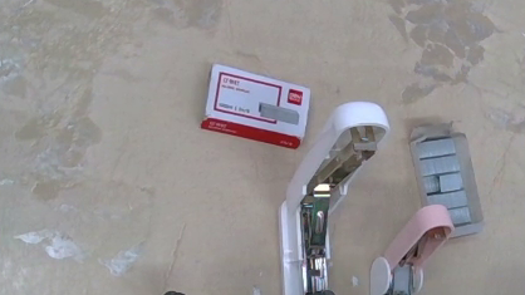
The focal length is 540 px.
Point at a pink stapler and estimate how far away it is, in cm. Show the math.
Pixel: (396, 275)
Endpoints: (374, 260), (422, 279)
Apparent span = √((422 − 374)² + (279 − 260)²) = 52 px
Real span ≈ 3.6 cm
Distance = focal length × real span ÷ apparent span = 540 × 3.6 ÷ 52 = 37.4 cm
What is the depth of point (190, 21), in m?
0.36
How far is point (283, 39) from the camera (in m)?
0.39
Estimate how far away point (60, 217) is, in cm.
32.4
